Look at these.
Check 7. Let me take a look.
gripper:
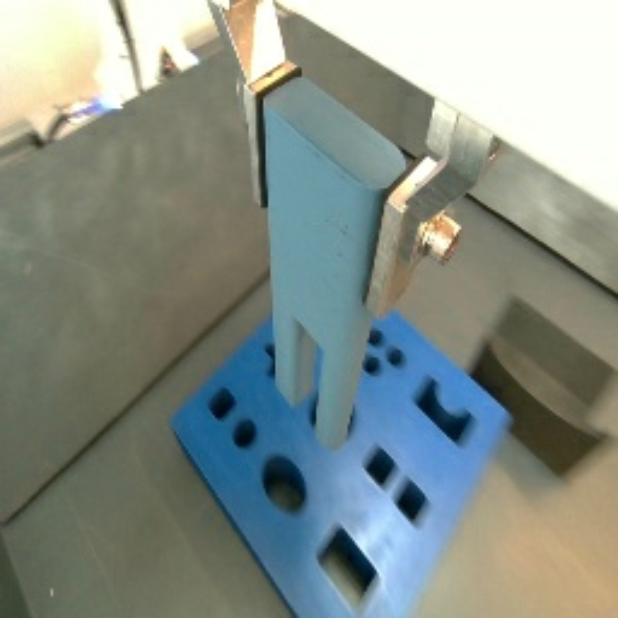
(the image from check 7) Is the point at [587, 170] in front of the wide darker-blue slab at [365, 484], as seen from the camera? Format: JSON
{"value": true}
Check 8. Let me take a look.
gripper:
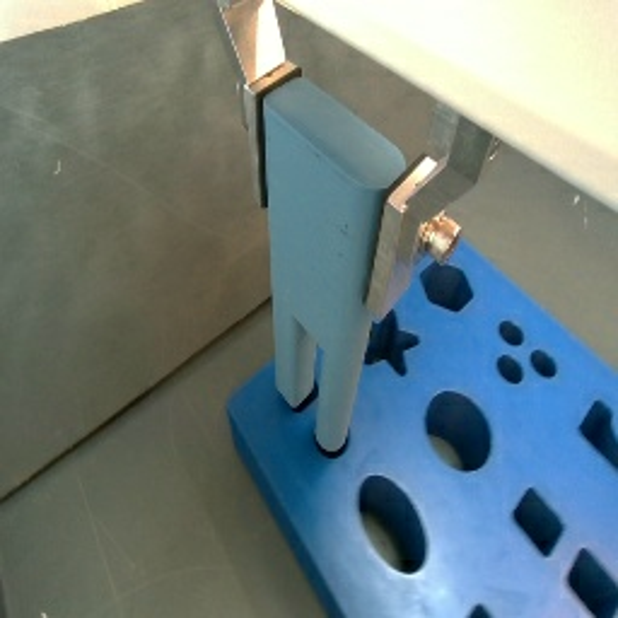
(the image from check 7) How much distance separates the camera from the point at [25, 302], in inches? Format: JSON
{"value_in": 13.7}
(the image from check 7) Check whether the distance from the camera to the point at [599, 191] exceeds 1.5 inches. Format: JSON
{"value": true}
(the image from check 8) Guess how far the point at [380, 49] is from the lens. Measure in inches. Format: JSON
{"value_in": 3.3}
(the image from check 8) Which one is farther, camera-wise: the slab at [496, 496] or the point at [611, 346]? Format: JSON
{"value": "point at [611, 346]"}
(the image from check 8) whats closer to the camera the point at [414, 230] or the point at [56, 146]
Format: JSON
{"value": "point at [414, 230]"}
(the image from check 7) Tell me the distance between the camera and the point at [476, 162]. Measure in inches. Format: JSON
{"value_in": 3.6}
